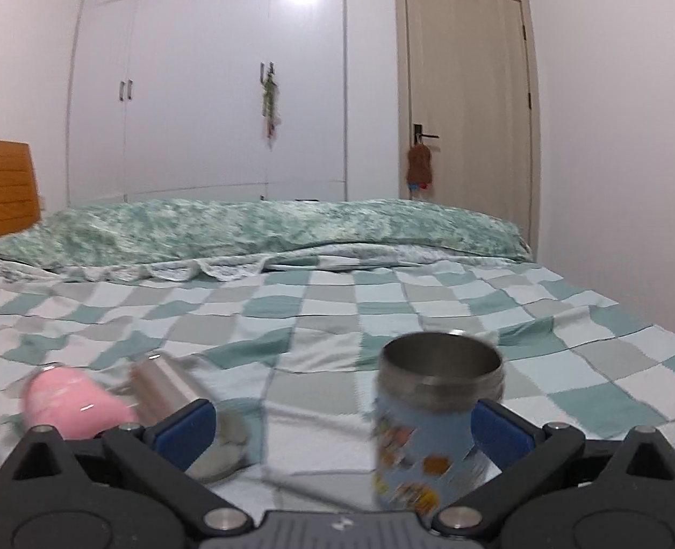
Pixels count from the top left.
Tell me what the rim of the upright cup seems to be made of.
The rim seems to be made of metal, probably stainless steel.
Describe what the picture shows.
A gripper is positioned over a checkered bed with an open blue cup, a pink item and a metallic item on it, with a white wardrobe and a wooden door behind.
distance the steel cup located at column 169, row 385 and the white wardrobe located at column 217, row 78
Approx. 209.6 cm.
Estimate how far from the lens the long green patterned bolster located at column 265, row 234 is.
Approx. 103.1 cm.
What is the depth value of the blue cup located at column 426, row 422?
Approx. 19.9 cm.
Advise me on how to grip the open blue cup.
Grip its sides gently, keeping it upright.
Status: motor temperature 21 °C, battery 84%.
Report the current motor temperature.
The motor temperature is 21 °C.
